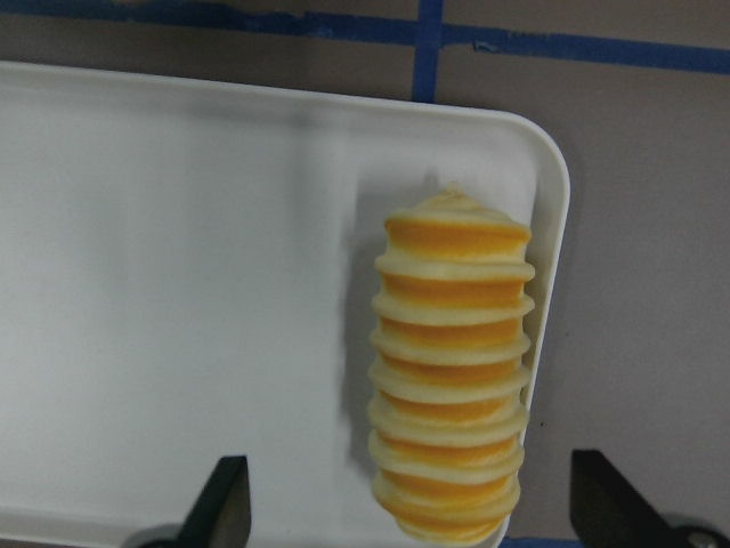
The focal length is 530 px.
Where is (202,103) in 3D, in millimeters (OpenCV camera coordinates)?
(-69, -71, 220)

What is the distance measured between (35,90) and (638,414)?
30.6cm

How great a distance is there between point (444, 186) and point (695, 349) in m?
0.141

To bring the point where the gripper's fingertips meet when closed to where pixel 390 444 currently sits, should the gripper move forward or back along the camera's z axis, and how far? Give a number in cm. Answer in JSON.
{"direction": "forward", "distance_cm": 6.0}

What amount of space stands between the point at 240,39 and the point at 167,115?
4.4 centimetres

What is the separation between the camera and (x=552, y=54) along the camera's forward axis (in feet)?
0.710

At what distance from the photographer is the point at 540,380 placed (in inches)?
9.83

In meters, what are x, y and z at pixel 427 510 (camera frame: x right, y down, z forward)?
(0.025, 0.099, 0.221)

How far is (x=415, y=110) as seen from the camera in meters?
0.217

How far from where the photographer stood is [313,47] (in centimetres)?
21.7

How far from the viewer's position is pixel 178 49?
21.8cm

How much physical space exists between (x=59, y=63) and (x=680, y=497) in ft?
1.147

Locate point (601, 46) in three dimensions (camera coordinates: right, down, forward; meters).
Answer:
(0.095, -0.093, 0.215)

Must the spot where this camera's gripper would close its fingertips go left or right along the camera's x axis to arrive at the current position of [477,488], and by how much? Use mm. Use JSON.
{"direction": "right", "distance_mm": 33}

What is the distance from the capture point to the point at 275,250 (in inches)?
9.26

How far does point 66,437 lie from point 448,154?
224mm

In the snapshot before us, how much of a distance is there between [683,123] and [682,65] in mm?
23

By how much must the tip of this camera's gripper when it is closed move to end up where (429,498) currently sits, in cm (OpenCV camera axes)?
(1.4, 3.5, 5.9)

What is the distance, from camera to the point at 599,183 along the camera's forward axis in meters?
0.228

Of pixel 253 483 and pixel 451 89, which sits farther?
pixel 253 483

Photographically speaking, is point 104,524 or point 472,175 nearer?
point 472,175

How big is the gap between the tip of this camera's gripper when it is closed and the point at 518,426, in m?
0.073

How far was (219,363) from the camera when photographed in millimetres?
247

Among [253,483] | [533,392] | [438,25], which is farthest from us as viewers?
[253,483]

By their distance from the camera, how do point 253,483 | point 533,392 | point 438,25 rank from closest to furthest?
point 438,25 < point 533,392 < point 253,483

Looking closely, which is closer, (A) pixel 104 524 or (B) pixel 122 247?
(B) pixel 122 247

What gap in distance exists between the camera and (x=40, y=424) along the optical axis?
25.4 centimetres
